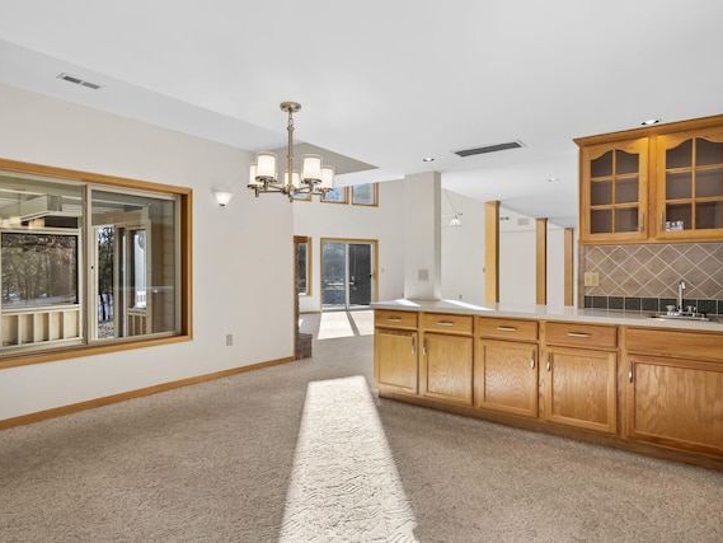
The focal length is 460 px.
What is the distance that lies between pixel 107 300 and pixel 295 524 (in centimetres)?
306

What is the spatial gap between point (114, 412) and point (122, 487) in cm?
148

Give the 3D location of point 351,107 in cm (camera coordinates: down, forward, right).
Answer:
(-110, 309, -7)

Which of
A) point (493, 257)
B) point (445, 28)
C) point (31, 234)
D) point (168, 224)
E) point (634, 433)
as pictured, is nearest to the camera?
point (445, 28)

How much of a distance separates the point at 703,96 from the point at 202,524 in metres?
3.69

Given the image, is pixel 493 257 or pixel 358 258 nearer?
pixel 493 257

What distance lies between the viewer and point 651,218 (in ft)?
11.2

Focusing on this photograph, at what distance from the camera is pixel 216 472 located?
273 cm

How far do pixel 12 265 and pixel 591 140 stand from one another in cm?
470

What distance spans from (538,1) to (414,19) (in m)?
0.51

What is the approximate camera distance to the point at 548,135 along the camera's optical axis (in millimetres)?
3693

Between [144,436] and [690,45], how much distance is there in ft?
13.2

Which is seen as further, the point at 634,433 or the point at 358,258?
the point at 358,258

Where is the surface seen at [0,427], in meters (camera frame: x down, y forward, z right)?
(1.16, 3.36, -2.68)

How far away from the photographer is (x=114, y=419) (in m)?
3.65

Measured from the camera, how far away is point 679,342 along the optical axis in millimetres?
2908

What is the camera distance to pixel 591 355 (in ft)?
10.5

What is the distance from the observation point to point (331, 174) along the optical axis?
142 inches

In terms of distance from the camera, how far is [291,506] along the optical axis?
2.35m

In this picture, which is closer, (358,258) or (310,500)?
(310,500)

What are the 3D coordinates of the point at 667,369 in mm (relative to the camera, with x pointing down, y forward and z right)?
(615, 2942, 1923)

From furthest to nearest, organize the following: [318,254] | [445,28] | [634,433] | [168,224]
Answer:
[318,254] → [168,224] → [634,433] → [445,28]

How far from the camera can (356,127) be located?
352 centimetres
